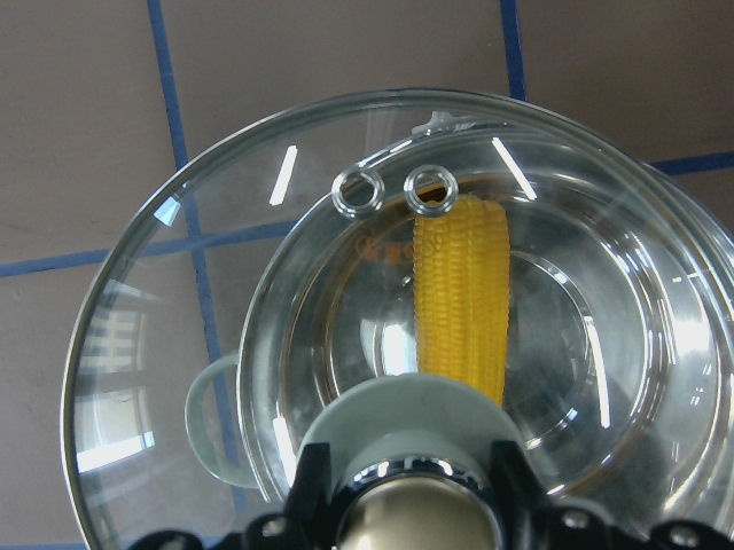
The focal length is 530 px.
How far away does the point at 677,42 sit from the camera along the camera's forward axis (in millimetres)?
327

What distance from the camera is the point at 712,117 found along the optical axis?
12.94 inches

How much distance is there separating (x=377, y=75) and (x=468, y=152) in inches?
5.96

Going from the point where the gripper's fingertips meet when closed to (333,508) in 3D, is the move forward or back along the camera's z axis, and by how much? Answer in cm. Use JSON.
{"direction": "back", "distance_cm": 2.6}

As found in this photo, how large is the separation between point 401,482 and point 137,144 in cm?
34.9

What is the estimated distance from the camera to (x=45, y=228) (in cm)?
41.1

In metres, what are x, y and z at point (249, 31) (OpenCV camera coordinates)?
(-0.087, -0.167, 0.369)

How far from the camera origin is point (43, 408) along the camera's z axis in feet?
1.41

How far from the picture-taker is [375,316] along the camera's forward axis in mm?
307

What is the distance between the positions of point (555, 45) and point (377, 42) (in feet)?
0.38

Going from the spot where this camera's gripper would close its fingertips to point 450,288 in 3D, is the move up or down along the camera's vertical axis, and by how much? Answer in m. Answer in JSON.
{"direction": "up", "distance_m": 0.051}

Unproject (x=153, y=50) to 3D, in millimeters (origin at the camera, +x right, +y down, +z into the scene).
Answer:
(-159, -159, 381)

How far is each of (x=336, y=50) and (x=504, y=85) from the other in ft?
0.38

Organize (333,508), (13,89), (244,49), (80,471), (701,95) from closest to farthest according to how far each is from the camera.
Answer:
(333,508) < (80,471) < (701,95) < (244,49) < (13,89)

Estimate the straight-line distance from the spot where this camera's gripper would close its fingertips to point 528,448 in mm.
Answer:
170

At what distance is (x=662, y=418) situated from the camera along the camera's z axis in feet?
0.89

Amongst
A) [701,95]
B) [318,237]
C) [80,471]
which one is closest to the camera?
[80,471]

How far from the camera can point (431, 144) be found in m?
0.23

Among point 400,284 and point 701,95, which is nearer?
point 400,284

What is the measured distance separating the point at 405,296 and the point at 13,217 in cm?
32.5

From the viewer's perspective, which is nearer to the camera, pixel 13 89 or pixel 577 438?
pixel 577 438

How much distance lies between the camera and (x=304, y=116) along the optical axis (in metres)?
0.20

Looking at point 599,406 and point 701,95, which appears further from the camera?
point 701,95

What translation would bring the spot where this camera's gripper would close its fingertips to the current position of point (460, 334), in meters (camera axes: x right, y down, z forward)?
(0.034, -0.028, 0.114)

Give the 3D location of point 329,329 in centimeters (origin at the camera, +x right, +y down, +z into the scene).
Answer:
(-2.4, 3.1, 28.3)

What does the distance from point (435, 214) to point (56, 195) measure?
0.31 meters

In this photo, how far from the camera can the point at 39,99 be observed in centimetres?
40.0
